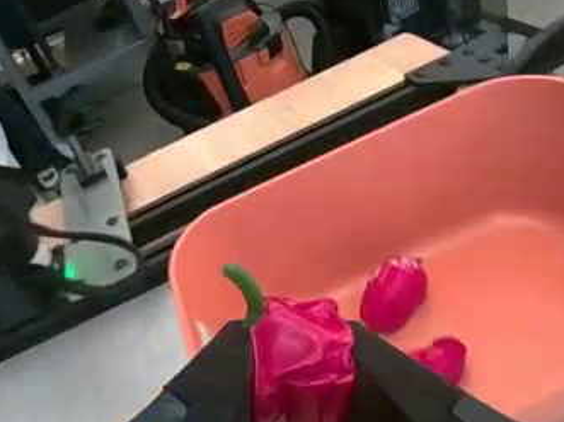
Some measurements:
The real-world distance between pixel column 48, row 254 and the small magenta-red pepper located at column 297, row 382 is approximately 13.3in.
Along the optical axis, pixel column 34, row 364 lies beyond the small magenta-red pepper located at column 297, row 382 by 10.1in.
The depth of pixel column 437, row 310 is 11.2in.
